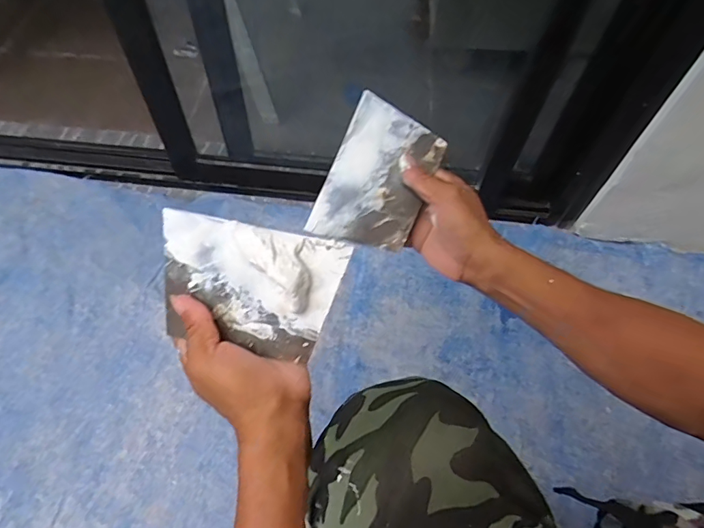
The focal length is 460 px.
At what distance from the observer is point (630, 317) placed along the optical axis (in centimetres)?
42.9

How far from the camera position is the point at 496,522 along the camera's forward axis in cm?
26.7

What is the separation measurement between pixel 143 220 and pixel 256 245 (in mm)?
641

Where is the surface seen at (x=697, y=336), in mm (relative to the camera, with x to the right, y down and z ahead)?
(310, 65, 425)

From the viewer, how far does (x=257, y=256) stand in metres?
0.35

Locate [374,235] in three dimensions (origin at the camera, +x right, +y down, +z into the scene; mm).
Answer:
(23, -29, 470)

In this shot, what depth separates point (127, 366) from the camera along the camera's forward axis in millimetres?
764

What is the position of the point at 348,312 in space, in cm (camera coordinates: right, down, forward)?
(-0.6, 8.6, 82.2)

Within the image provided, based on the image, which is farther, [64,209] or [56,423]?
[64,209]

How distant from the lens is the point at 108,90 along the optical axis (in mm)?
1353

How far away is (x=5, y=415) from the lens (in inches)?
28.43

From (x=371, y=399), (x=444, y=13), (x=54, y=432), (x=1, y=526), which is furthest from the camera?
(x=444, y=13)

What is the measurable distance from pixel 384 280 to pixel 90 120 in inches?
42.45

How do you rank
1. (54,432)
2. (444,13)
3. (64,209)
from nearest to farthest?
(54,432) → (64,209) → (444,13)

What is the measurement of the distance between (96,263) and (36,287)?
0.373ft

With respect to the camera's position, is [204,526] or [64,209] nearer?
[204,526]

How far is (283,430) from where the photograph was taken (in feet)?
1.10

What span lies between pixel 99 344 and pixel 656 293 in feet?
3.35

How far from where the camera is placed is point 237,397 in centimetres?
32.9

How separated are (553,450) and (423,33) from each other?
1.17 metres

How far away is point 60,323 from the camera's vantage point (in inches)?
31.78

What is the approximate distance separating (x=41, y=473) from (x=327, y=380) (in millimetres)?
448
